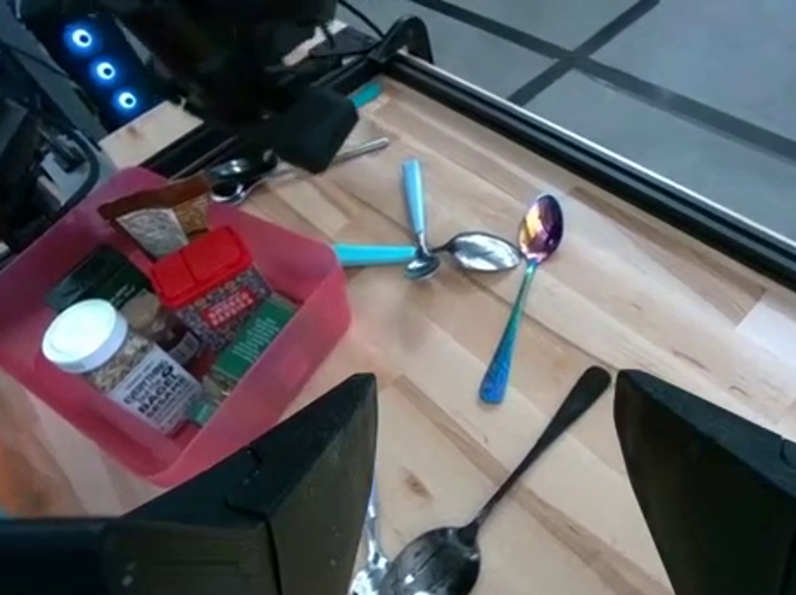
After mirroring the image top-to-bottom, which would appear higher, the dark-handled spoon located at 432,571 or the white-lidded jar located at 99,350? the dark-handled spoon
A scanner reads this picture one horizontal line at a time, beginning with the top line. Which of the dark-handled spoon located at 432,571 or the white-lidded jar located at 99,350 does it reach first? the white-lidded jar
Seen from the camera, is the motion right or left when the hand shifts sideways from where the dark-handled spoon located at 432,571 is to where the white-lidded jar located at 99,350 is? left
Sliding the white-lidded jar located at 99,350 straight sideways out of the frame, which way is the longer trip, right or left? right
